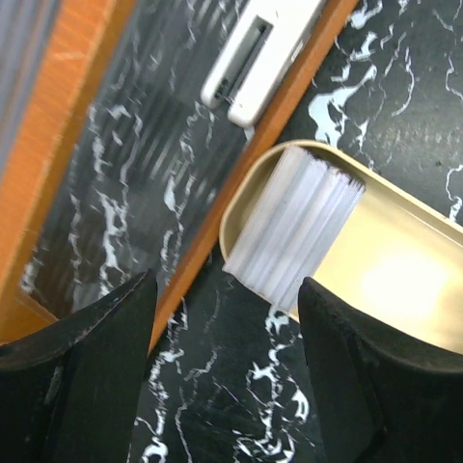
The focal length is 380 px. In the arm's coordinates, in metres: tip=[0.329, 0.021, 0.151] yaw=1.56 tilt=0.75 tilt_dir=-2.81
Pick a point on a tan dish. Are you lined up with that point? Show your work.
Tan dish: pixel (401, 262)
Spot straight below the gripper: (266, 245)
Gap right in the image ≈ 0.080 m
Gap up in the image ≈ -0.018 m
Image right, in the arm's axes = (cos(yaw), sin(yaw)) = (cos(1.56), sin(1.56)) = (0.011, 1.000)
Image up, in the arm's axes = (-sin(yaw), cos(yaw)) = (-1.000, 0.011)
Move = gap right × image right + gap up × image up = 0.080 × (0.011, 1.000) + (-0.018) × (-1.000, 0.011) = (0.019, 0.080) m
Target = tip + move = (0.329, 0.021) + (0.019, 0.080) = (0.348, 0.101) m
Distance to move = √(0.019² + 0.080²) = 0.082 m
Lined up (within 0.02 m)? 0.082 ≥ 0.02, so no
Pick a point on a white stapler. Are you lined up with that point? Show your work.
White stapler: pixel (272, 29)
Spot straight below the gripper: (266, 245)
Gap right in the image ≈ -0.004 m
Gap up in the image ≈ 0.126 m
Image right, in the arm's axes = (cos(yaw), sin(yaw)) = (cos(1.56), sin(1.56)) = (0.011, 1.000)
Image up, in the arm's axes = (-sin(yaw), cos(yaw)) = (-1.000, 0.011)
Move = gap right × image right + gap up × image up = -0.004 × (0.011, 1.000) + 0.126 × (-1.000, 0.011) = (-0.126, -0.003) m
Target = tip + move = (0.329, 0.021) + (-0.126, -0.003) = (0.203, 0.018) m
Distance to move = √((-0.126)² + (-0.003)²) = 0.126 m
Lined up (within 0.02 m)? 0.126 ≥ 0.02, so no
